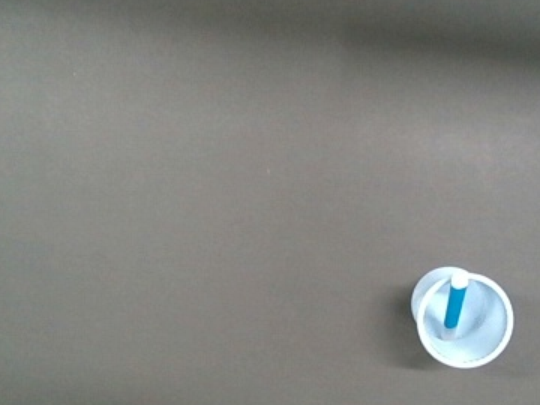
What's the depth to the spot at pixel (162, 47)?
65.9 cm.
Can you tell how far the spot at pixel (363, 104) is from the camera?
63.5 cm.
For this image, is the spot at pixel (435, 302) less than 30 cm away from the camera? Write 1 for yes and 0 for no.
0
